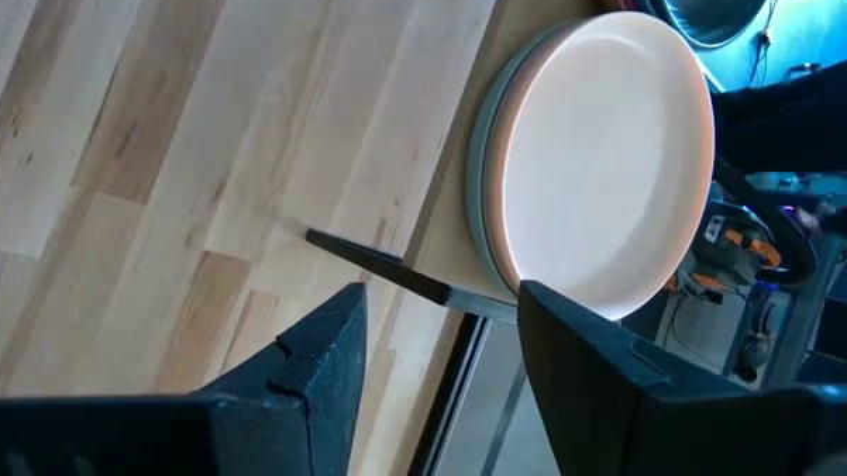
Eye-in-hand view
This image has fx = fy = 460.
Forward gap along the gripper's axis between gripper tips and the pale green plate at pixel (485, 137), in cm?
14 cm
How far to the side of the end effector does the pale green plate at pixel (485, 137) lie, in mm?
right 31 mm
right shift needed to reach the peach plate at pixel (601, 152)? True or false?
true
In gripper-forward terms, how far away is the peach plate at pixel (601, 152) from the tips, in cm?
19 cm
